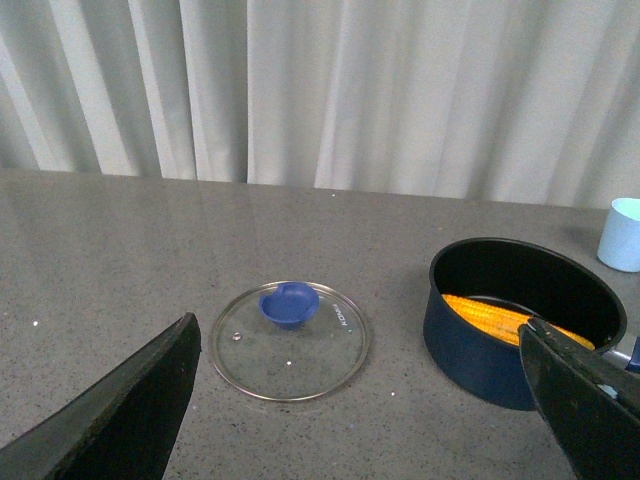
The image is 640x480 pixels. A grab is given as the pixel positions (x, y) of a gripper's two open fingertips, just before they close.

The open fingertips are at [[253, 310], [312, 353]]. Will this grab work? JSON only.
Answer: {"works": true}

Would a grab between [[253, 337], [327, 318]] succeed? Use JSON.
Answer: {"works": true}

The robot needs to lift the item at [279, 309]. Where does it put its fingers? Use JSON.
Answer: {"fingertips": [[251, 326], [329, 322]]}

